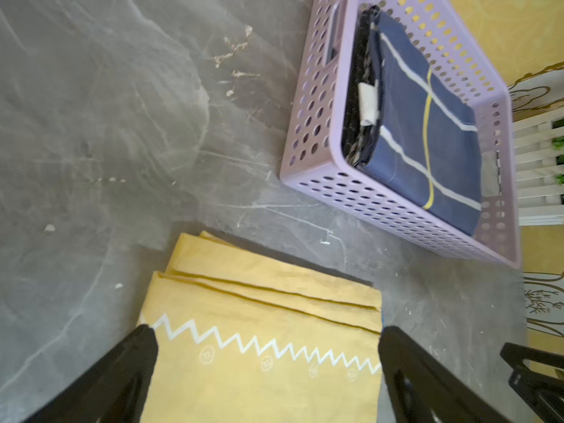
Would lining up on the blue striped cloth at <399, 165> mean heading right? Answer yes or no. Yes
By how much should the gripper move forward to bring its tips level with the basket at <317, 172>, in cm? Roughly 10.5 cm
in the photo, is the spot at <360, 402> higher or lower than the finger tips Lower
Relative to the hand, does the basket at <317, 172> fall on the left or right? Right
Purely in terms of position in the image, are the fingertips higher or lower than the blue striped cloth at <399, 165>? Lower
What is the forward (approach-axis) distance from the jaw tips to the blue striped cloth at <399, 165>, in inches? Roughly 6.0 in
